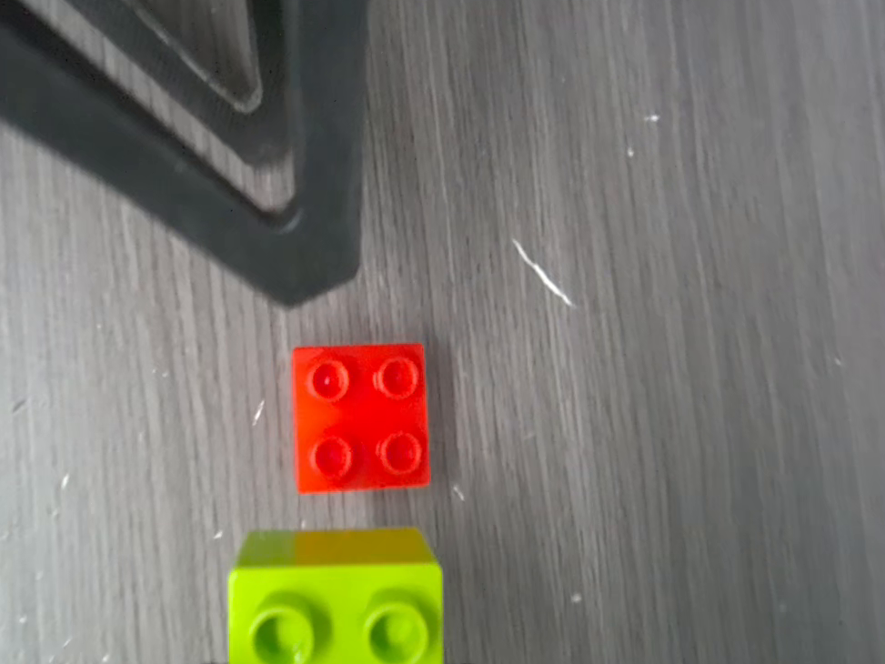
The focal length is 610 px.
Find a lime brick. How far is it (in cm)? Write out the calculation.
Position in the image: (334, 598)
Edge pixels: (229, 611), (442, 606)
Size in pixels = √((442 - 229)² + (611 - 606)²) = 213 px
True size ≈ 3.1 cm
Depth = focal length · true size / size in pixels = 610 · 3.1 / 213 = 8.9 cm
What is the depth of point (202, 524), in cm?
15.4
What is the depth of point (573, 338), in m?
0.17
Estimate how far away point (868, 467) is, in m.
0.18
